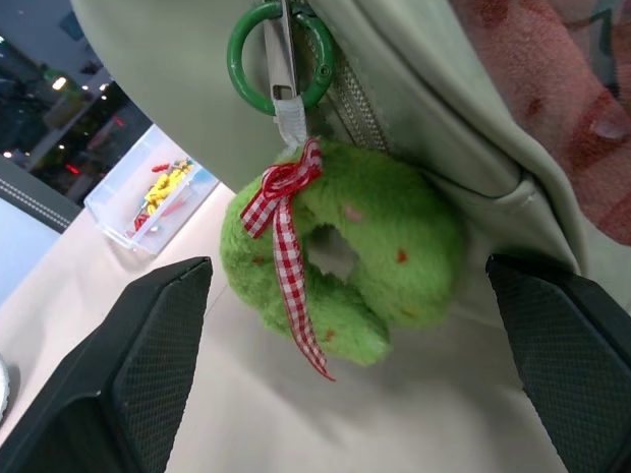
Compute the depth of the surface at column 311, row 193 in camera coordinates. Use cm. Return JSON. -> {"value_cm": 9.2}
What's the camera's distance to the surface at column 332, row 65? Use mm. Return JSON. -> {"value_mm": 80}
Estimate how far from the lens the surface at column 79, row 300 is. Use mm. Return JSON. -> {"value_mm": 363}
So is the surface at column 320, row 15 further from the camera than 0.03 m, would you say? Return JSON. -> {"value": true}
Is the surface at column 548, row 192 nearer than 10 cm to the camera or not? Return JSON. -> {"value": true}
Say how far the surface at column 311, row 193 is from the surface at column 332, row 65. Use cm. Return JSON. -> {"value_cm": 2.8}
